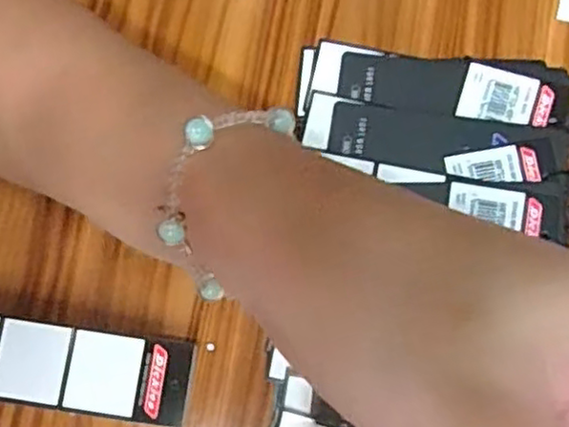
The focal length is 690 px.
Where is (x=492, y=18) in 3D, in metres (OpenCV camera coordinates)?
(0.109, -0.103, 0.380)

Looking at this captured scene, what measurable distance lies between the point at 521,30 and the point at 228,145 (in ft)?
0.894

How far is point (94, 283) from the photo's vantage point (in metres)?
0.328

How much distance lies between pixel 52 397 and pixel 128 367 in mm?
35

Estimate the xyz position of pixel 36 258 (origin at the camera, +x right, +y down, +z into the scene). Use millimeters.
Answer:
(-122, 22, 328)

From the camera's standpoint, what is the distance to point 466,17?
1.248 ft

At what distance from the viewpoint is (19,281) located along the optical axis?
12.85 inches

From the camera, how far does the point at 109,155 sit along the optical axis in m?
0.185

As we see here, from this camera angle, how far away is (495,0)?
15.04 inches

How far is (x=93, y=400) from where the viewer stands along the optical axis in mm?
294

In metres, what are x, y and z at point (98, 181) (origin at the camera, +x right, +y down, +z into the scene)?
(-0.054, -0.009, 0.195)

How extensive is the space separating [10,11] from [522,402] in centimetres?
20.4

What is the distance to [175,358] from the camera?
30.1 centimetres

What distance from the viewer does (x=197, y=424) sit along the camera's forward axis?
317 mm

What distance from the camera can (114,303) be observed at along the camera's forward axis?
32.7 centimetres

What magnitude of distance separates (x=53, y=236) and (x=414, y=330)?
0.818ft
